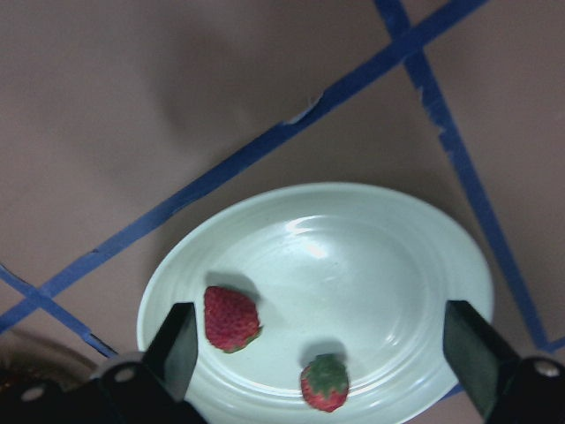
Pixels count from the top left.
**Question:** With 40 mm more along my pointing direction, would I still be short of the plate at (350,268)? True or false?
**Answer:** True.

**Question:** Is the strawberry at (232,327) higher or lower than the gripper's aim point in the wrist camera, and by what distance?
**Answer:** Shift 36 mm down to line up.

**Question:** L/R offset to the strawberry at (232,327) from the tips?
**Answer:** Looks like 43 mm left.

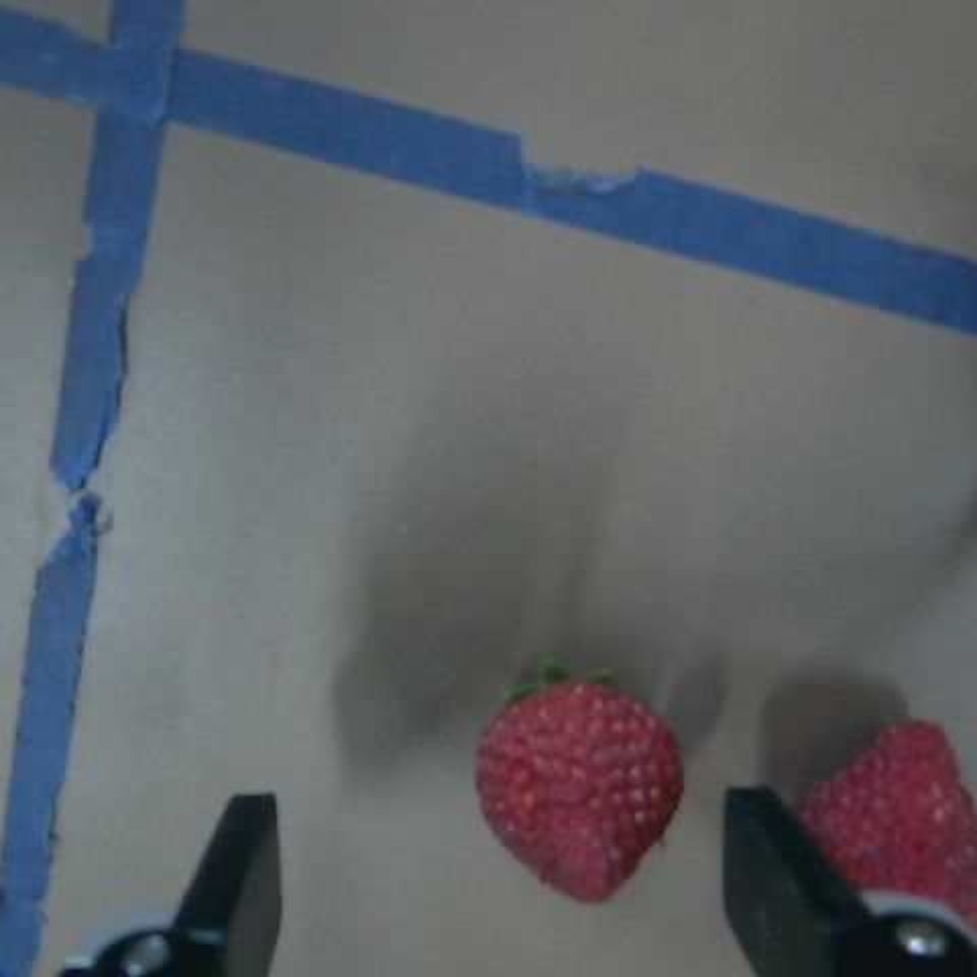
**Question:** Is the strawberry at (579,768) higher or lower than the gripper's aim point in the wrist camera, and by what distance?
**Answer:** Shift 21 mm up to line up.

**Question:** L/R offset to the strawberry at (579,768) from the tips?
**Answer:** Looks like 10 mm right.

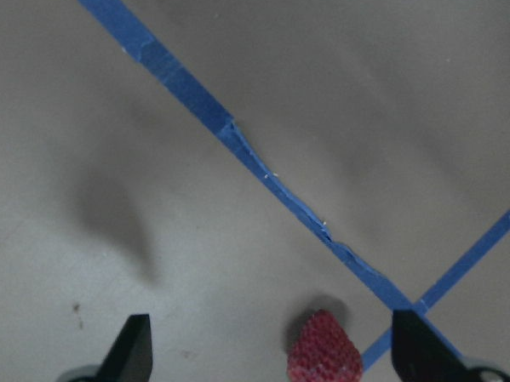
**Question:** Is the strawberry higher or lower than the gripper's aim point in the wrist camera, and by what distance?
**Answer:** Shift 17 mm down to line up.

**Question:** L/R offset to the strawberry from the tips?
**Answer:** Looks like 24 mm right.

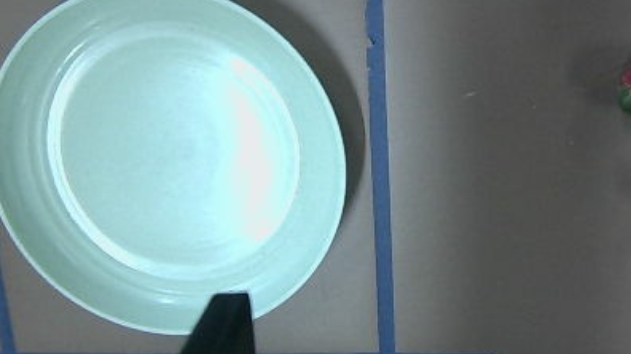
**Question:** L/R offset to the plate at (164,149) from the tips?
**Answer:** Looks like 160 mm left.

